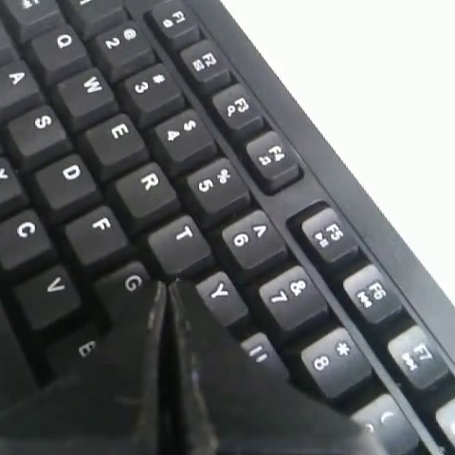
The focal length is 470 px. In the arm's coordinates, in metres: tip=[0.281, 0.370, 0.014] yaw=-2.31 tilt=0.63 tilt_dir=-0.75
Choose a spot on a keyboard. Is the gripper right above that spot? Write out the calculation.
Keyboard: pixel (70, 175)
Spot straight below the gripper: (165, 340)
Gap right in the image ≈ -0.028 m
Gap up in the image ≈ 0.046 m
Image right, in the arm's axes = (cos(yaw), sin(yaw)) = (cos(-2.31), sin(-2.31)) = (-0.674, -0.739)
Image up, in the arm's axes = (-sin(yaw), cos(yaw)) = (0.739, -0.674)
Move = gap right × image right + gap up × image up = -0.028 × (-0.674, -0.739) + 0.046 × (0.739, -0.674) = (0.053, -0.010) m
New position = tip + move = (0.281, 0.370) + (0.053, -0.010) = (0.334, 0.360) m
Length of the move = √(0.053² + (-0.010)²) = 0.054 m
Lined up (within 0.02 m)? 0.054 ≥ 0.02, so no
